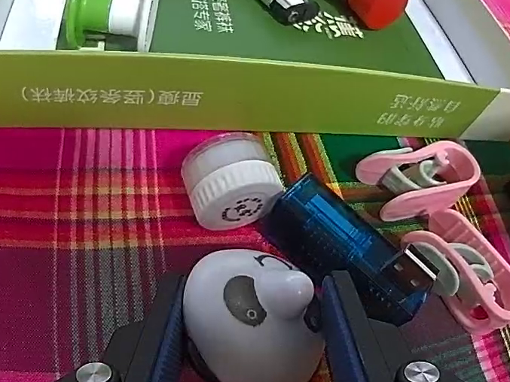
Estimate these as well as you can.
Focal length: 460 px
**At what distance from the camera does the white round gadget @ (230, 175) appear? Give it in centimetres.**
12.7 centimetres

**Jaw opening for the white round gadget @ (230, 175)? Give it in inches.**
1.0 inches

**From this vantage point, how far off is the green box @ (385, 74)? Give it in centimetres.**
15.4 centimetres

